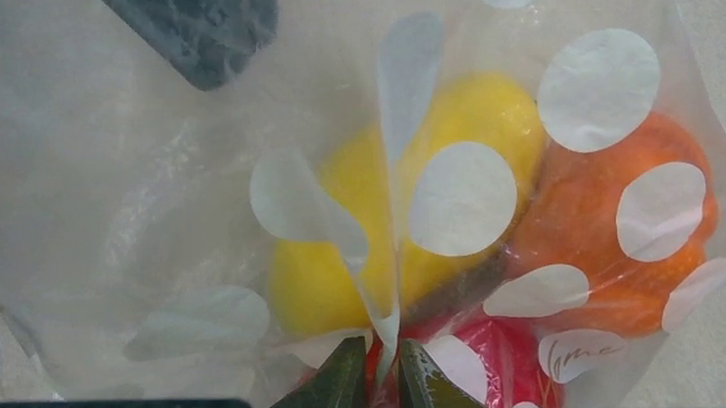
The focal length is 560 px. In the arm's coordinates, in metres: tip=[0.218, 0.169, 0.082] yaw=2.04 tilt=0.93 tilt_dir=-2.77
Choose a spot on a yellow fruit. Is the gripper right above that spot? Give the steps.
Yellow fruit: pixel (483, 110)
Spot straight below the gripper: (381, 344)
Error right in the image ≈ 0.023 m
Error up in the image ≈ 0.058 m
Image right, in the arm's axes = (cos(yaw), sin(yaw)) = (cos(2.04), sin(2.04)) = (-0.452, 0.892)
Image up, in the arm's axes = (-sin(yaw), cos(yaw)) = (-0.892, -0.452)
Move = error right * image right + error up * image up = 0.023 * (-0.452, 0.892) + 0.058 * (-0.892, -0.452) = (-0.062, -0.006) m
New position = tip + move = (0.218, 0.169) + (-0.062, -0.006) = (0.156, 0.163) m
Distance to move = sqrt((-0.062)^2 + (-0.006)^2) = 0.062 m
Lined up (within 0.02 m)? 0.062 >= 0.02, so no
